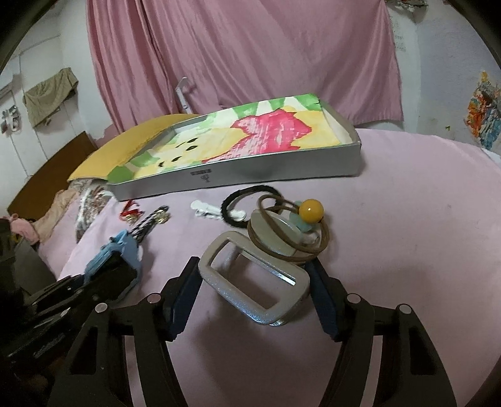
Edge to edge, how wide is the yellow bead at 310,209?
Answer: 0.017 m
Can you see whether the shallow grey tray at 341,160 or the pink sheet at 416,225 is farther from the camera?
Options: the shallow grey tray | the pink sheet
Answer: the shallow grey tray
